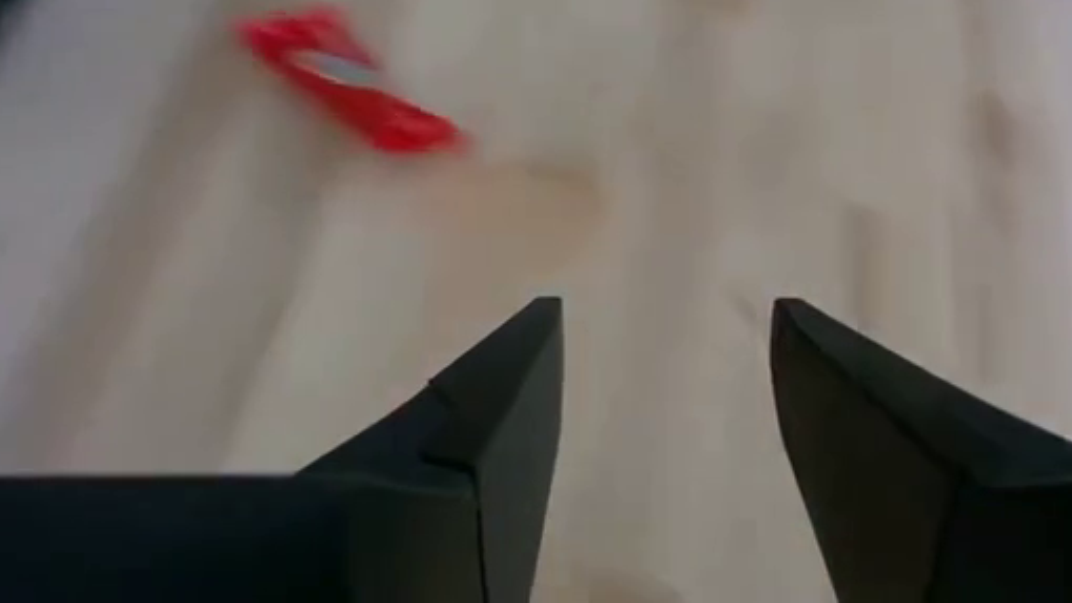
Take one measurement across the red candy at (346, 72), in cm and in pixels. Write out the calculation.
True span: about 7.7 cm
Edges: (275, 15), (441, 148)
Span in the image = sqrt((441 - 275)^2 + (148 - 15)^2) = 213 px
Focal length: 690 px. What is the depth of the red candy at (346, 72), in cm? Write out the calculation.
Distance from the camera = focal length * true span / span in the image = 690 * 7.7 / 213 = 24.9 cm
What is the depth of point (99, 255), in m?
0.214
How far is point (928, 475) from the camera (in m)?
0.065
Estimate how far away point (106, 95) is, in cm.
23.8
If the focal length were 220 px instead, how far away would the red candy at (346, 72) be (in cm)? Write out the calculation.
Distance from the camera = focal length * true span / span in the image = 220 * 7.7 / 213 = 8.0 cm
